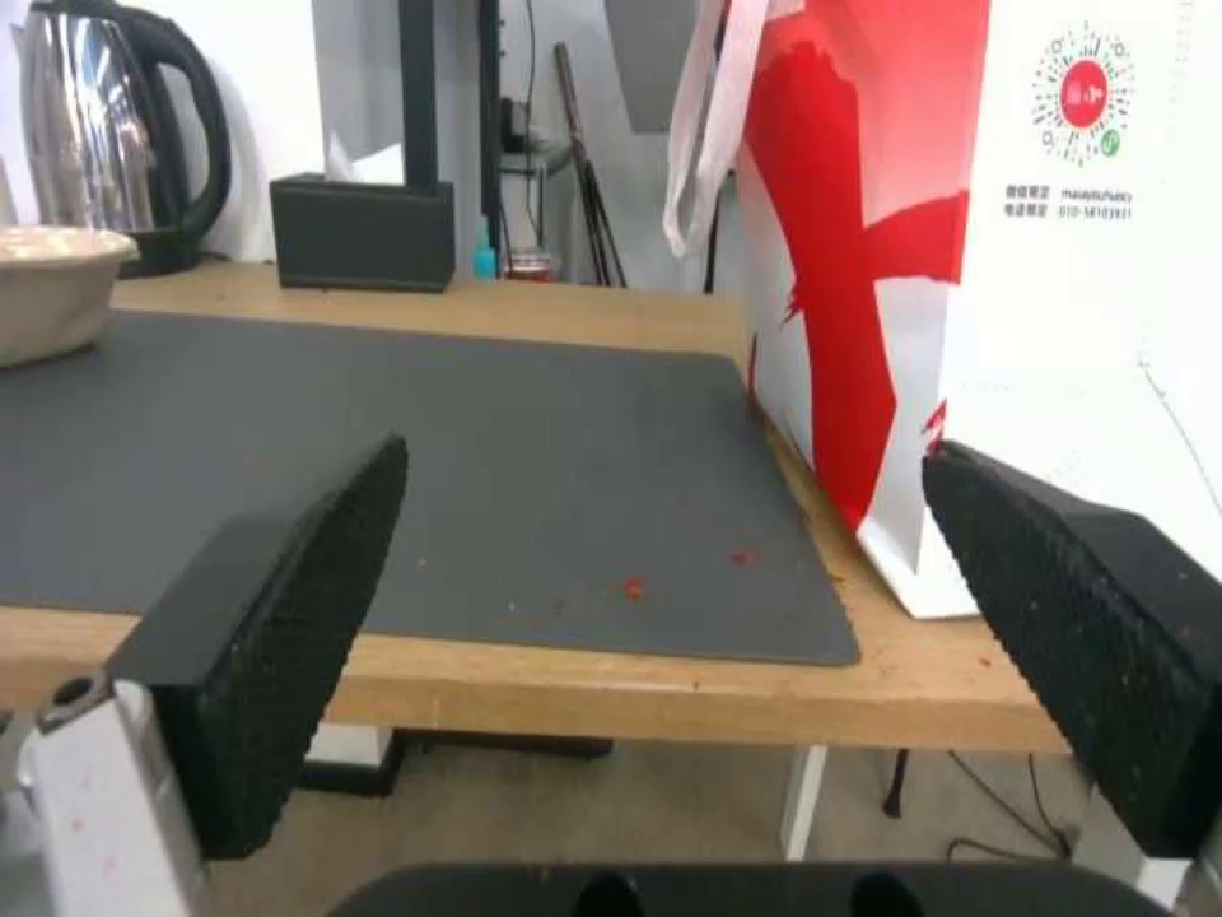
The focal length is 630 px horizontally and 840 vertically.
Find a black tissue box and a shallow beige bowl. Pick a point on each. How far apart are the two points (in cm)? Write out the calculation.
Black tissue box: at (358, 237), depth ≈ 76.5 cm
Shallow beige bowl: at (57, 269), depth ≈ 48.6 cm
Difference in the image plane ≈ 15.2 cm
Depth difference = 76.5 − 48.6 = 27.9 cm
Straight-line distance = √(difference in the image plane² + depth difference²) = √(15.2² + 27.9²) = 31.8 cm
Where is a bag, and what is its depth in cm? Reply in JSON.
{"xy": [918, 316], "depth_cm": 29.7}
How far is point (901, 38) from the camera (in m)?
0.281
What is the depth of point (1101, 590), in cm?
8.0
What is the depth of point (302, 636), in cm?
8.5
